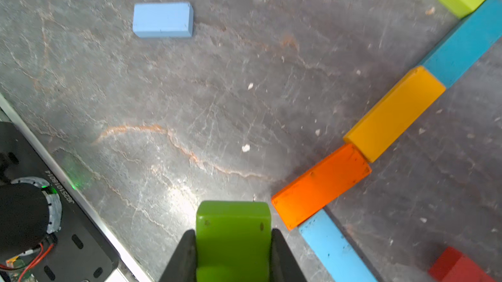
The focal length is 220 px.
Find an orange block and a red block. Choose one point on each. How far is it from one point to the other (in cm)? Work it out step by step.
Orange block: at (343, 168), depth ≈ 19.4 cm
Red block: at (461, 277), depth ≈ 17.8 cm
Gap across the image ≈ 12.0 cm
Depth gap = 19.4 - 17.8 = 1.6 cm
Total distance = sqrt(gap across the image^2 + depth gap^2) = sqrt(12.0^2 + 1.6^2) = 12.1 cm
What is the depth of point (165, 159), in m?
0.224
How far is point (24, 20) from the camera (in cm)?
25.7
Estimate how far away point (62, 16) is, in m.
0.252
